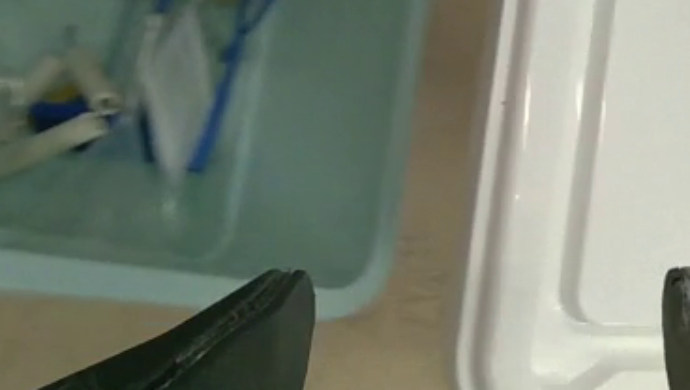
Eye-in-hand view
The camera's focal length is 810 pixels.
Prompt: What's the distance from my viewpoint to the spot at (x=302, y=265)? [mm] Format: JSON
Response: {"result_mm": 374}

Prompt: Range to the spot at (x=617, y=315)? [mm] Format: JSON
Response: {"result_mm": 239}

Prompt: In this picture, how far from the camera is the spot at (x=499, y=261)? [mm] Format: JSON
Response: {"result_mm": 226}

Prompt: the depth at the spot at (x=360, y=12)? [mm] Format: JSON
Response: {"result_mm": 389}

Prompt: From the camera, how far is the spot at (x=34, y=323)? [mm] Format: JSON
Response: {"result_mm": 412}

